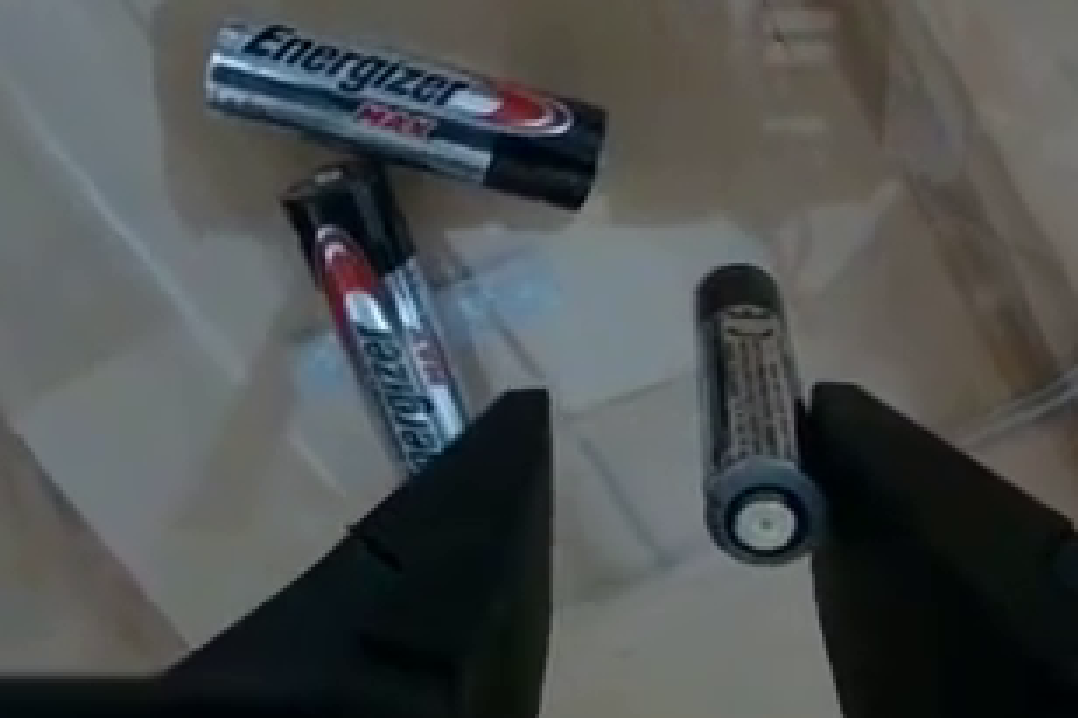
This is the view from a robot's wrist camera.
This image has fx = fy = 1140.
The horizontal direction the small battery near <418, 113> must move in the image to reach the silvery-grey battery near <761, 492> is right.
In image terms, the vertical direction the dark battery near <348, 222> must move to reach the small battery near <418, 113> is up.
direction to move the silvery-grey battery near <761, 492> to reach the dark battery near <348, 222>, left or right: left
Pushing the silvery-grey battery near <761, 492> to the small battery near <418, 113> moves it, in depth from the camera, farther
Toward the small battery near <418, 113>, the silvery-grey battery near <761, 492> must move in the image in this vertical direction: up.
